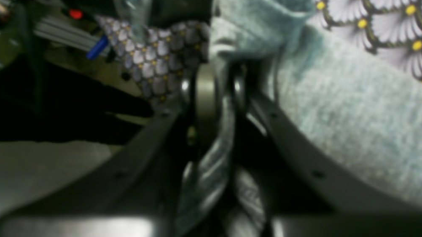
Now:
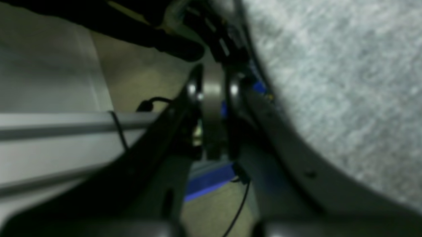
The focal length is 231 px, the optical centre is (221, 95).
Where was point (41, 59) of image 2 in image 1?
[62, 180]
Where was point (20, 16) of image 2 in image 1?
[42, 143]
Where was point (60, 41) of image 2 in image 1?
[78, 158]
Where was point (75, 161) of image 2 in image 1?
out of view
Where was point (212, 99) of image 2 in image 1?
moved
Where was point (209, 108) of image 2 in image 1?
moved
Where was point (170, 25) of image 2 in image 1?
hidden
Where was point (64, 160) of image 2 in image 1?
out of view
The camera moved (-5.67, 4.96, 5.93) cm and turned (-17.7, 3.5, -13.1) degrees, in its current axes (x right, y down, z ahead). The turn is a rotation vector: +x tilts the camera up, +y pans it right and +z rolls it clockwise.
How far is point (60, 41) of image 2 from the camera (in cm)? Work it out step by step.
Same point in image 1: (78, 158)
Lens distortion: small
Without the rotation = (78, 158) rotated by (17.7, -3.5, 13.1) degrees = (57, 50)
Parallax in y = 50 − 41 = 9 px, too small to triangulate
Estimated depth ≈ 147.8 cm
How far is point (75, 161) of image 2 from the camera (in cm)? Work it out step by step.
Same point in image 1: out of view, so can't triangulate
Estimated depth ≈ 13.0 cm
